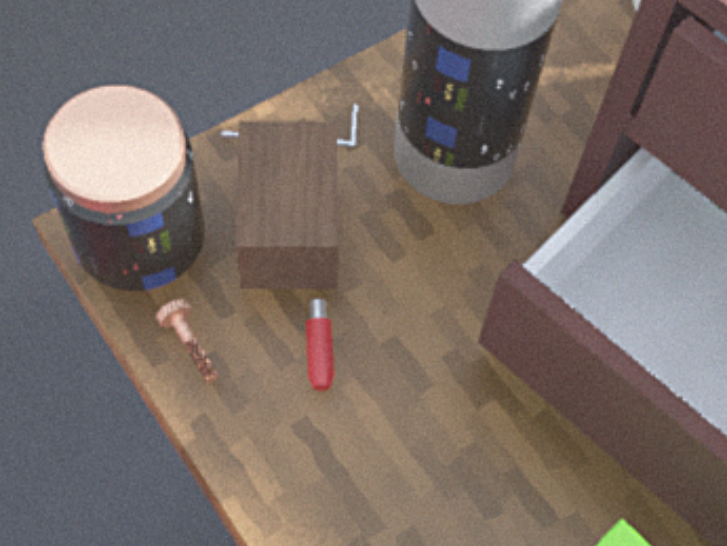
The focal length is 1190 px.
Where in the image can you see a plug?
[319, 346]

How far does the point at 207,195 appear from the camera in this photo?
28.23 inches

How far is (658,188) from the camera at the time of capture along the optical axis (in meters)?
0.710

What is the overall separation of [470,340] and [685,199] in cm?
15.8

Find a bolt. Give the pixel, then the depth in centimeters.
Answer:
(186,334), 66.1 centimeters

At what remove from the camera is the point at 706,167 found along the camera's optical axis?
1.878ft

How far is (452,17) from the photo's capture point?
0.576 metres

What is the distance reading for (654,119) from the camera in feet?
1.896

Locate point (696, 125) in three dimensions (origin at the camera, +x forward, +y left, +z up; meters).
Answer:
(0.558, -0.157, 0.070)

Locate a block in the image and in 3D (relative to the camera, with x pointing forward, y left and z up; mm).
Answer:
(287,205), at (657, 41, 37)

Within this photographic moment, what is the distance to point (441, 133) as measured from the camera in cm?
66.1

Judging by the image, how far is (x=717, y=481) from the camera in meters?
0.563

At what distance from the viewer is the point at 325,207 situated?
657 millimetres

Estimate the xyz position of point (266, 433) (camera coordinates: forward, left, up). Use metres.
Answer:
(0.651, 0.053, -0.087)
